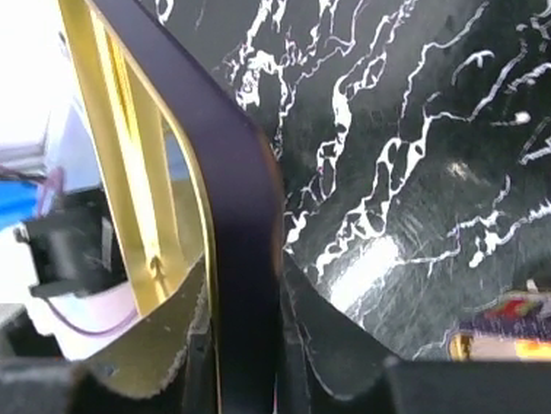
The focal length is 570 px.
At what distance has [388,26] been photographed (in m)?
0.337

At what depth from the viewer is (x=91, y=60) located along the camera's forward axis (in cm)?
22.9

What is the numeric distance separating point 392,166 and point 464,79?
0.239ft

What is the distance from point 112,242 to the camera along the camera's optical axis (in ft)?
1.497

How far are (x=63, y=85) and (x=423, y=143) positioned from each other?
530mm

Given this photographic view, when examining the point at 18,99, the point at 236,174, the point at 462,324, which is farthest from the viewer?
the point at 18,99

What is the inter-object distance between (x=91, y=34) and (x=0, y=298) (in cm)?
30.6

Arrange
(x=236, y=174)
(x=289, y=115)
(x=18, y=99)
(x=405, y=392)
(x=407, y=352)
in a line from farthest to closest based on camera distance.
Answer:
(x=18, y=99), (x=289, y=115), (x=407, y=352), (x=236, y=174), (x=405, y=392)

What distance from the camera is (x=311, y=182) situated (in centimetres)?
42.0

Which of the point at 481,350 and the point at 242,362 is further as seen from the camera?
the point at 481,350

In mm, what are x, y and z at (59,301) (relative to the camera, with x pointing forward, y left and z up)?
(458, 175, -76)

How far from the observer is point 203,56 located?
0.481 meters

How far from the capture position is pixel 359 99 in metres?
0.367

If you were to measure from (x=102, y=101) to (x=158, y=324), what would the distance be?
17.4cm

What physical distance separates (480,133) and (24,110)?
0.644 metres

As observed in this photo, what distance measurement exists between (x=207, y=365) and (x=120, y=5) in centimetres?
10.1

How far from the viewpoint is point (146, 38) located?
0.130m

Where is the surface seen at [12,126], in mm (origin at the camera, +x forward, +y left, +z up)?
(772, 365, 112)

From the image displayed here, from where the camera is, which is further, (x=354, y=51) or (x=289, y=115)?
(x=289, y=115)

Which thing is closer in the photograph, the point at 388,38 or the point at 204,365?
the point at 204,365

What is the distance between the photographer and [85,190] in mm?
465

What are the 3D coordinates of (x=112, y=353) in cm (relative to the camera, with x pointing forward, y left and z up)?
(7.9, 2.2, -2.0)

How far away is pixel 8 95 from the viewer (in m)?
0.722
